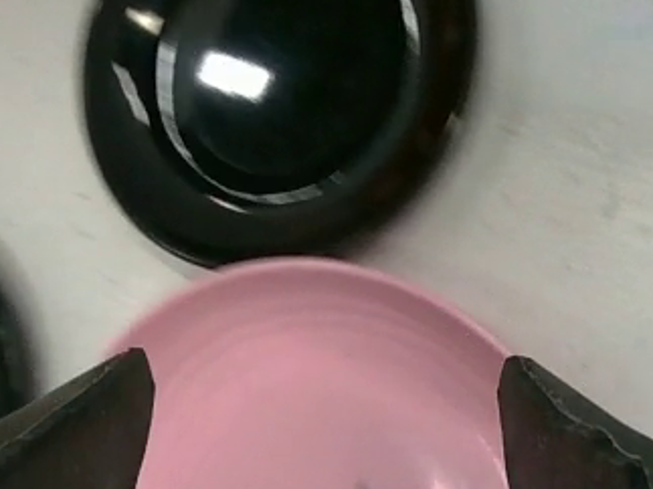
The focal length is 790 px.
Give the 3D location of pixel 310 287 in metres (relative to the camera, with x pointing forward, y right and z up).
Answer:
(0.275, -0.005, -0.015)

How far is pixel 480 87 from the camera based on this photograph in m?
0.259

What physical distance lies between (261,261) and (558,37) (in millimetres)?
121

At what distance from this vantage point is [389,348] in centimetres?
26.4

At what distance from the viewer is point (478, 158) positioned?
0.844 ft

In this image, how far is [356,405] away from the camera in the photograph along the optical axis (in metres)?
0.267

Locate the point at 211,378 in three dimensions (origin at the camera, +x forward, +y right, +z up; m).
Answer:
(0.290, -0.042, -0.049)

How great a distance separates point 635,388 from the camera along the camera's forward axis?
0.763 ft

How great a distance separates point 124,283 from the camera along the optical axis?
0.308 meters

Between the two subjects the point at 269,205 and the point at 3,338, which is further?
the point at 3,338

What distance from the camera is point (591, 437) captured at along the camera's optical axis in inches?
3.81

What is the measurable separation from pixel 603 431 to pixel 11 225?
287mm

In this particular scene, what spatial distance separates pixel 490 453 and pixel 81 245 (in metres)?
0.177

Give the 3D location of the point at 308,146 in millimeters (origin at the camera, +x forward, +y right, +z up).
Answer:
(273, -6, 33)

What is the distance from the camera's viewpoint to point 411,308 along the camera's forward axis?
260mm

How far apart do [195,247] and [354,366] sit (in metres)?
0.071

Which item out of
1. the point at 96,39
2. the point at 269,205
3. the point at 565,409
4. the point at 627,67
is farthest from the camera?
the point at 96,39

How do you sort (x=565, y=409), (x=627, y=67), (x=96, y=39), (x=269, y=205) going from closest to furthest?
(x=565, y=409), (x=627, y=67), (x=269, y=205), (x=96, y=39)

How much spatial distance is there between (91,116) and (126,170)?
0.026m

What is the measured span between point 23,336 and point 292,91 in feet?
0.493

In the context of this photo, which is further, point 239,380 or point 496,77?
point 239,380

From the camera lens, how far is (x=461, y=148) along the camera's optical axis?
0.259 meters

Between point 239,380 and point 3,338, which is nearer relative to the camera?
point 239,380
